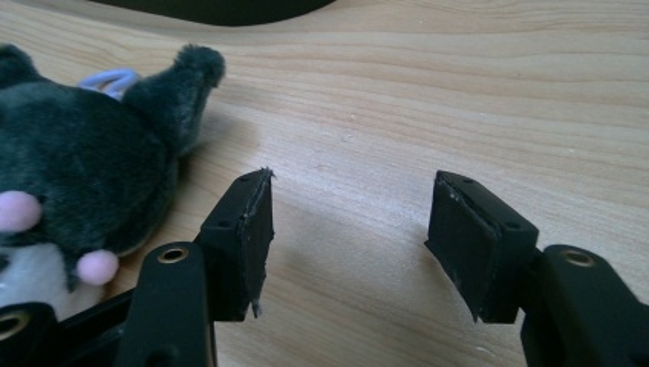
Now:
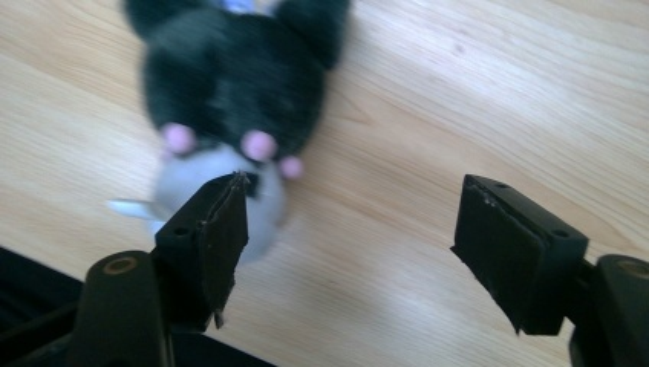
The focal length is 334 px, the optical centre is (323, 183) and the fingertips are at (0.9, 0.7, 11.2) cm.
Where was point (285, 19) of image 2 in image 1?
[128, 100]
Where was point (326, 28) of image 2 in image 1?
[167, 102]
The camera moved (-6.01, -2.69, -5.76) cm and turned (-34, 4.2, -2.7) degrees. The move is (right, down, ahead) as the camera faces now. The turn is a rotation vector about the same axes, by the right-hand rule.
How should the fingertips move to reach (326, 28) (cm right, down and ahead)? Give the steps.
Same point in image 1: (167, 102)
Lens distortion: small
Without the rotation = (167, 102) rotated by (34, -4.2, 2.7) degrees = (65, -212)
Shift in x = 65 - 326 = -261 px
Pixels from centre = 65 - 323 = -258 px
Depth = (focal length × move right - pixels from centre × move ahead) / shift = (334 × (-6.01) - (-258) × (-5.76)) / (-261) = (-2007.34 - 1486.08) / (-261) = -3493.42 / (-261) = 13.4 cm
Right of the camera = (x - centre x) × depth / focal length = (326 - 323) × 13.4 / 334 = 0.1 cm
Down from the camera = (y - centre y) × depth / focal length = (28 - 183) × 13.4 / 334 = -6.2 cm
From the fingertips = (right, down, depth) - fingertips = (0.1, -6.2, 13.4) - (0.9, 0.7, 11.2) = (-0.8, -6.9, 2.2) cm
Between the fingers? no
